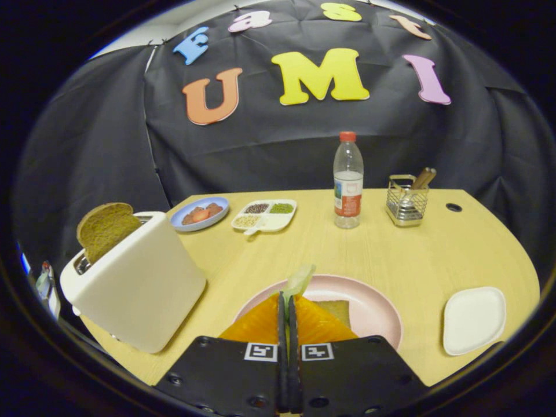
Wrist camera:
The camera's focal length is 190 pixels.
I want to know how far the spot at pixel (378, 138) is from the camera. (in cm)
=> 61 cm
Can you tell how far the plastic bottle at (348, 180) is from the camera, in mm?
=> 357 mm
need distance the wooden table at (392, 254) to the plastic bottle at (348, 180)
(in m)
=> 0.19 m
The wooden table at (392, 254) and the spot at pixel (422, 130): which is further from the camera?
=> The spot at pixel (422, 130)
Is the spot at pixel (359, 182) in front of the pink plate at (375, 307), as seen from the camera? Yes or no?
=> No
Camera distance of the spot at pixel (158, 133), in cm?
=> 74 cm
